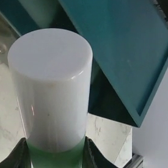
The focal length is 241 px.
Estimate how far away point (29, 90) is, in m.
0.086
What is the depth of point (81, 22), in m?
0.179
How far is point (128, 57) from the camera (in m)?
0.242
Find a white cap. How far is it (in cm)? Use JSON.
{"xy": [52, 93], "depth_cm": 8.5}
